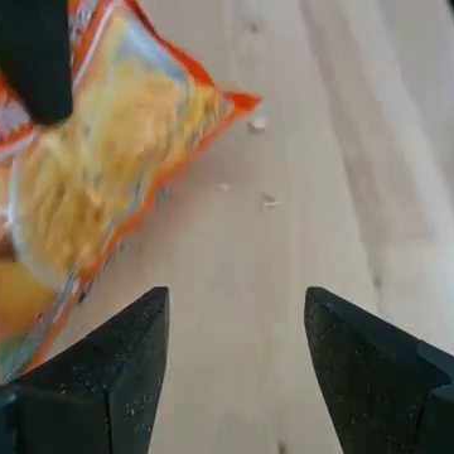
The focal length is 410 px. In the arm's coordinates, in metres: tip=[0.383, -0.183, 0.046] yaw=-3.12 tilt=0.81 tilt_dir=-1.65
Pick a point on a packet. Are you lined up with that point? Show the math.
Packet: at (18, 189)
Spot straight below the gripper: (208, 344)
Gap right in the picture: about -0.059 m
Gap up in the picture: about 0.028 m
Picture right, in the arm's axes = (cos(yaw), sin(yaw)) = (cos(-3.12), sin(-3.12)) = (-1.000, -0.022)
Picture up, in the arm's axes = (-sin(yaw), cos(yaw)) = (0.022, -1.000)
Move = gap right * picture right + gap up * picture up = -0.059 * (-1.000, -0.022) + 0.028 * (0.022, -1.000) = (0.060, -0.027) m
Target = tip + move = (0.383, -0.183) + (0.060, -0.027) = (0.443, -0.210) m
Distance to move = sqrt(0.060^2 + (-0.027)^2) = 0.066 m
Lined up (within 0.02 m)? 0.066 >= 0.02, so no
